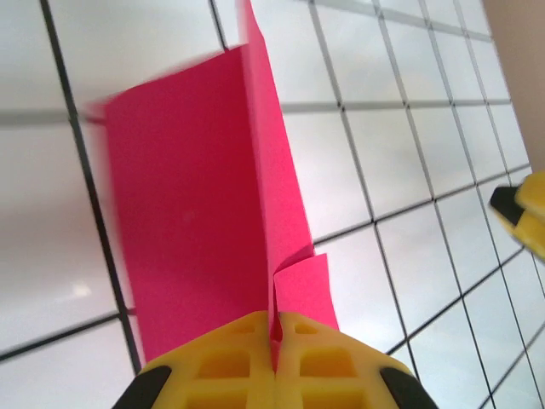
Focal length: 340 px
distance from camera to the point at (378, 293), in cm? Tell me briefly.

The camera sees the point at (378, 293) at a depth of 26.7 cm.

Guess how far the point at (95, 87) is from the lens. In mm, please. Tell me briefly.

The point at (95, 87) lies at roughly 175 mm from the camera.

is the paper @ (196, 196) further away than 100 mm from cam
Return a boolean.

true

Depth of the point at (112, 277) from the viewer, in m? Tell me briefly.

From the viewpoint of this photo, the point at (112, 277) is 0.163 m away.

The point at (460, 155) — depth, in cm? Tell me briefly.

Seen from the camera, the point at (460, 155) lies at a depth of 38.9 cm.

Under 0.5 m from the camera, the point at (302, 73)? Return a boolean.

true

